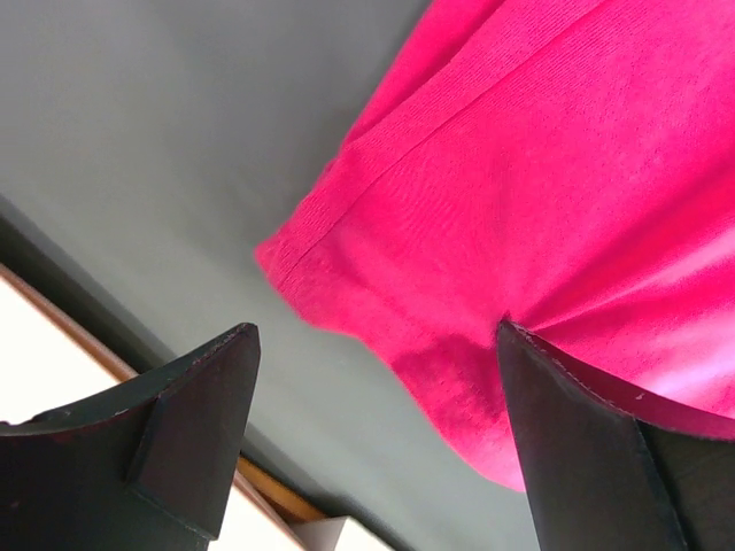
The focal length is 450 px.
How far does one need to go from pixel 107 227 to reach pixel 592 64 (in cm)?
17.1

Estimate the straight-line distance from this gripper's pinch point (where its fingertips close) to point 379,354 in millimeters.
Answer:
13

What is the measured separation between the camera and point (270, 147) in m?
0.133

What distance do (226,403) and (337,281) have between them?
4.9 centimetres

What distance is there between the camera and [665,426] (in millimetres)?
65

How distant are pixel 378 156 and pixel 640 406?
0.271 feet

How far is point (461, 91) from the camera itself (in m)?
0.107

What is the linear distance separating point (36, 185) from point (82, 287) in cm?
5.2

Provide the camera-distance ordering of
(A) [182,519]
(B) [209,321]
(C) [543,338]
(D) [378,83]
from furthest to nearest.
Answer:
1. (B) [209,321]
2. (C) [543,338]
3. (D) [378,83]
4. (A) [182,519]

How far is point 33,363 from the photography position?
188 millimetres

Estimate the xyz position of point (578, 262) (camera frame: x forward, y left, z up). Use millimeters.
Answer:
(122, -56, 4)

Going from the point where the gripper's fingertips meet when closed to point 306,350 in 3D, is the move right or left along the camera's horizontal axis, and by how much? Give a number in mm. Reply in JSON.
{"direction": "left", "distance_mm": 29}

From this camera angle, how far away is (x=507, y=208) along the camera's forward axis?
120 mm

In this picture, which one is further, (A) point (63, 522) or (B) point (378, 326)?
(B) point (378, 326)

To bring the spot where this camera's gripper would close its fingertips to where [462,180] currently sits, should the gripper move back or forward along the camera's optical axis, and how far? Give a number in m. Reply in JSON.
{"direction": "back", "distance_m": 0.030}

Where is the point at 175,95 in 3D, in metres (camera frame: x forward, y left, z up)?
(0.130, 0.058, 0.053)

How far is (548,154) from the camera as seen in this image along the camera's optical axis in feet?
0.363

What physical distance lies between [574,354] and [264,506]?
17.5 centimetres

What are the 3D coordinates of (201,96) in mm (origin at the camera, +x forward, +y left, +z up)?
(128, 49, 51)

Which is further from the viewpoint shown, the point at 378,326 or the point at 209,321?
the point at 209,321

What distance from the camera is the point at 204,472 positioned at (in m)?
0.104

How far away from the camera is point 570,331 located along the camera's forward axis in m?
0.133

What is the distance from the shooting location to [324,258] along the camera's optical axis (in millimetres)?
140

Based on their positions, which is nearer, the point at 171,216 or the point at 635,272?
the point at 635,272

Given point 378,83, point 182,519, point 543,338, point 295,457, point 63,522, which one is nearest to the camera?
point 63,522

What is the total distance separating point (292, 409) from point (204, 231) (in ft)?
0.339

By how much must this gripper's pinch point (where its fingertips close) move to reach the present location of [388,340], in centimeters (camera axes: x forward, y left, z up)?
(0.5, -0.4, -0.3)
